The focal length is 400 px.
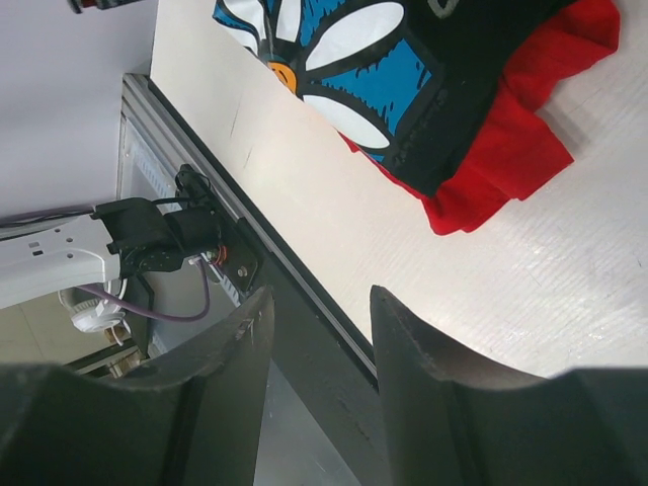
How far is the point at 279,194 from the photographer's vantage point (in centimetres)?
44.5

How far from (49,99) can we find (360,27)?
1.904 feet

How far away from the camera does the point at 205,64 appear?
480 mm

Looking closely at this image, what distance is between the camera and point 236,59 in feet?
1.43

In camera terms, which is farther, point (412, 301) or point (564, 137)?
point (412, 301)

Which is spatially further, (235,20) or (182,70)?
(182,70)

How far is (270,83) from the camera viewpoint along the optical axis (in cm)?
40.8

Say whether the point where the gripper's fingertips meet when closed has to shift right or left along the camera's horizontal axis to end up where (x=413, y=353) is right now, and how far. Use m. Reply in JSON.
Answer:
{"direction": "right", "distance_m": 0.020}

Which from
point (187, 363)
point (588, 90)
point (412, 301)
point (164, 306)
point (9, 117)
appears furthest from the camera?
point (164, 306)

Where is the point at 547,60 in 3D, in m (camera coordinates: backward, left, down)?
(-0.211, -0.120, -0.102)

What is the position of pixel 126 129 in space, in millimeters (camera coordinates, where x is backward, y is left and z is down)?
(-683, 347, -208)

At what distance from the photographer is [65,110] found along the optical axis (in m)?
0.62

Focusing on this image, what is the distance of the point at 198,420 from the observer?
63mm

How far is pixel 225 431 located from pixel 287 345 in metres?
0.43

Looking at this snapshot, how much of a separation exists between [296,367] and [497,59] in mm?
414

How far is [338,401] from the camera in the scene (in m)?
0.46

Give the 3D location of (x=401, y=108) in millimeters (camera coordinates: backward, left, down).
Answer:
(-234, -45, -83)

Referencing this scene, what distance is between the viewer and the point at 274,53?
28.3 cm

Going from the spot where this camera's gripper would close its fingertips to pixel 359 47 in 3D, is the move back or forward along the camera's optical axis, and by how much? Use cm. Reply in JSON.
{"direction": "forward", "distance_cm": 9.0}

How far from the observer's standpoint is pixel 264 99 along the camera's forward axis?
1.379 ft

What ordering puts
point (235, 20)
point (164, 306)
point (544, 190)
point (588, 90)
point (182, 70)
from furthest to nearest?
point (164, 306), point (182, 70), point (235, 20), point (544, 190), point (588, 90)

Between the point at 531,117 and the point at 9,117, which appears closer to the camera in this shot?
the point at 531,117

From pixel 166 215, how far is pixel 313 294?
215 mm

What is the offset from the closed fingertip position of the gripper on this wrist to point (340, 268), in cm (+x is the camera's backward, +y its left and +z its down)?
(-25.7, -1.7, 0.3)

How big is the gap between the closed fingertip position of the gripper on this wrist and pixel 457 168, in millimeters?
157

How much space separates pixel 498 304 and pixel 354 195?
15.5 cm

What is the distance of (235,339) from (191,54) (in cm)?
50.2
